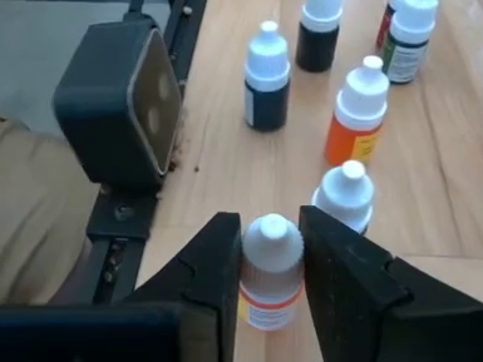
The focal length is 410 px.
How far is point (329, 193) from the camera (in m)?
0.113
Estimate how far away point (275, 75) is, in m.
0.157
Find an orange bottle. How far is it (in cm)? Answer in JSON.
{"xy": [360, 107], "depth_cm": 14.0}
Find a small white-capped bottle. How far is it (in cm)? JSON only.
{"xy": [344, 193], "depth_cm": 11.0}
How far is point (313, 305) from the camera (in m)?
0.092
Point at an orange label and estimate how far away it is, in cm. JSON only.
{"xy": [349, 144], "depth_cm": 15.3}
